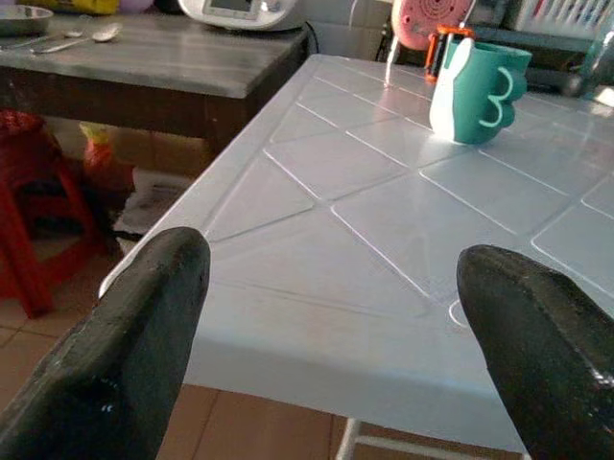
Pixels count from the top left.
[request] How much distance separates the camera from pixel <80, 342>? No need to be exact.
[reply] 6 cm
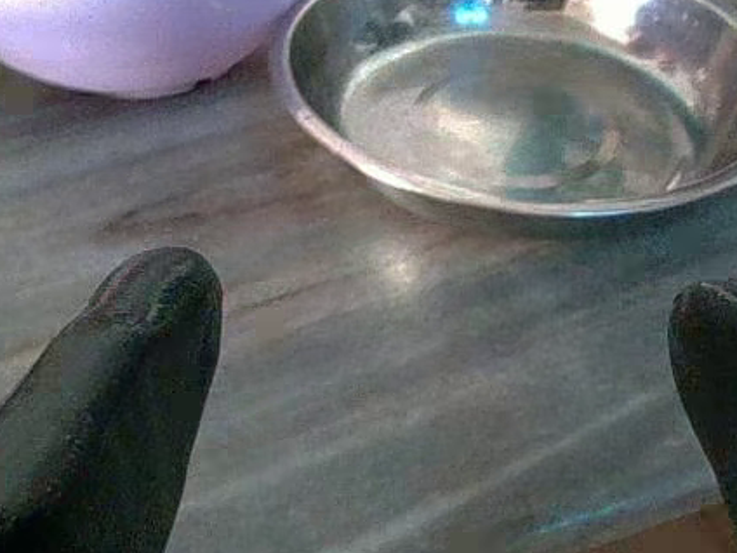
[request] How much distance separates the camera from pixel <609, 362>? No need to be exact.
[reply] 17 cm
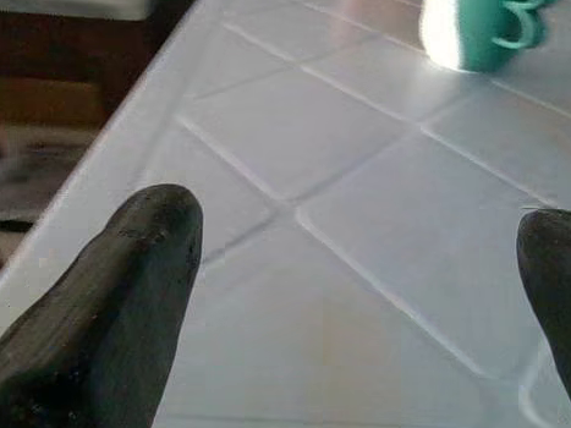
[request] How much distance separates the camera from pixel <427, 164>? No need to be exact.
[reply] 25 cm
